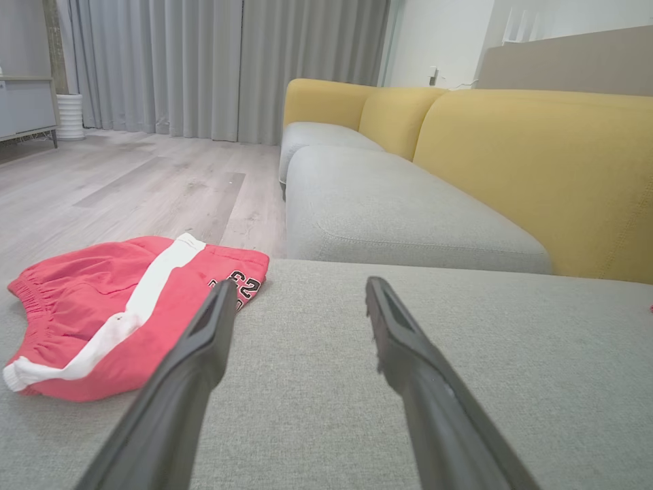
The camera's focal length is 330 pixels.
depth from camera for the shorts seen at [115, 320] 0.9 ft
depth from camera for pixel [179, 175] 7.0 ft
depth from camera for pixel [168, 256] 1.2 ft
